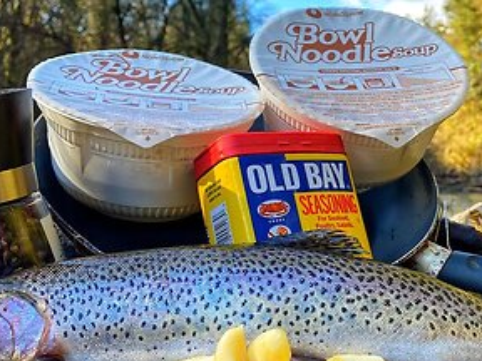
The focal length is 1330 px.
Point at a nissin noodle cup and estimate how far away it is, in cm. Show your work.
Location: (138, 126)
Edge pixels: (49, 131), (258, 114)
Apparent size = sqrt((258 - 49)^2 + (131 - 114)^2) = 210 px
Actual size: about 12.7 cm
Depth = focal length * actual size / apparent size = 1330 * 12.7 / 210 = 80.4 cm
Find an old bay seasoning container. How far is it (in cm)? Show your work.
Location: (276, 188)
Edge pixels: (198, 183), (355, 193)
Apparent size = sqrt((355 - 198)^2 + (193 - 183)^2) = 157 px
Actual size: about 9.3 cm
Depth = focal length * actual size / apparent size = 1330 * 9.3 / 157 = 78.8 cm
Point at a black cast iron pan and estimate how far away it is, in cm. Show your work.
Location: (114, 234)
Edge pixels: (51, 211), (435, 218)
Apparent size = sqrt((435 - 51)^2 + (218 - 211)^2) = 384 px
Actual size: about 25.2 cm
Depth = focal length * actual size / apparent size = 1330 * 25.2 / 384 = 87.3 cm
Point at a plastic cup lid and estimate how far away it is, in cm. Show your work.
Location: (144, 94)
Edge pixels: (27, 82), (261, 106)
Apparent size = sqrt((261 - 27)^2 + (106 - 82)^2) = 235 px
Actual size: about 14.5 cm
Depth = focal length * actual size / apparent size = 1330 * 14.5 / 235 = 82.1 cm
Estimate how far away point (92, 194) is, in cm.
81.7
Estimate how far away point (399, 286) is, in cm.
71.5
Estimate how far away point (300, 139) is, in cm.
80.0
